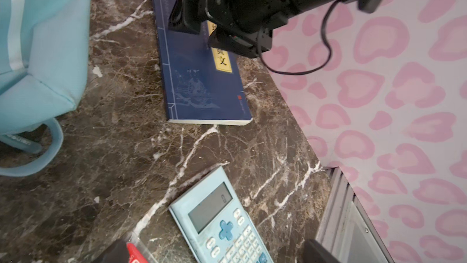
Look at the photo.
Operator: So, the yellow label at (x=223, y=66) or the bag at (x=15, y=10), which would you say is closer to the gripper's fingertips? Format: JSON
Robot: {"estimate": "bag"}
Operator: Horizontally in the photo, is the path from the bag at (x=15, y=10) to the navy book at (x=202, y=82) to the right or to the left? Format: JSON
Robot: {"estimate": "right"}
Operator: What depth direction, closer to the camera or farther from it, takes the bag at (x=15, y=10) to the navy book at (x=202, y=82)? Format: JSON
Robot: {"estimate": "farther"}
